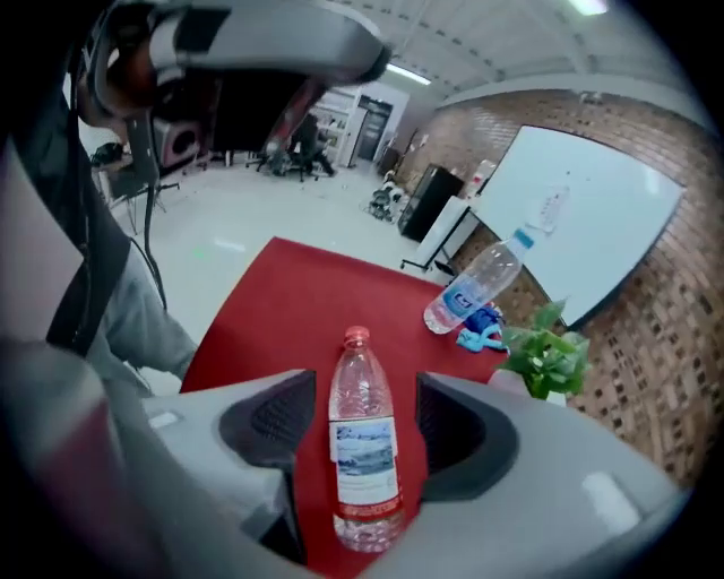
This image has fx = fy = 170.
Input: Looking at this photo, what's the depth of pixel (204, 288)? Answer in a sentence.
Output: Measured from the camera, pixel (204, 288) is 40.6 inches away.
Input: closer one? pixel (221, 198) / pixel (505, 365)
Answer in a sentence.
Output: Of pixel (221, 198) and pixel (505, 365), the one in front from the camera's view is pixel (505, 365).
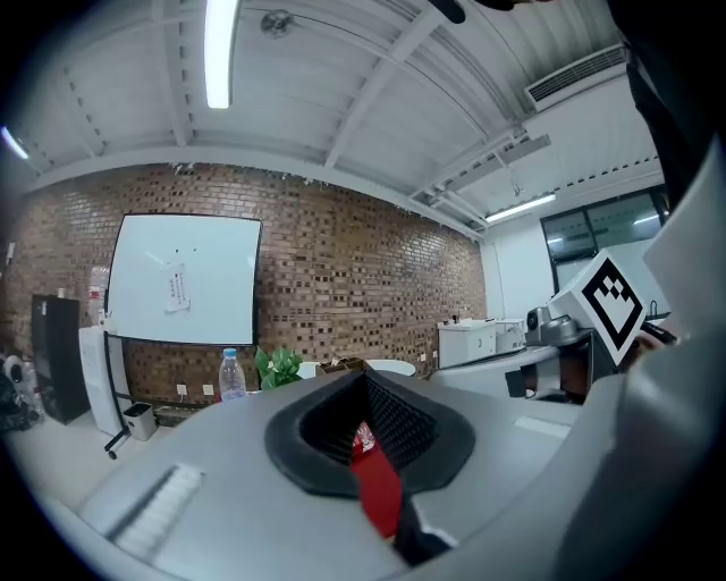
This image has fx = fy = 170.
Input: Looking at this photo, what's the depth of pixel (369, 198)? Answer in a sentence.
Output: Measured from the camera, pixel (369, 198) is 80.0 inches away.
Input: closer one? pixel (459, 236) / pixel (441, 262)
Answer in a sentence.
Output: Of pixel (459, 236) and pixel (441, 262), the one in front from the camera's view is pixel (441, 262).
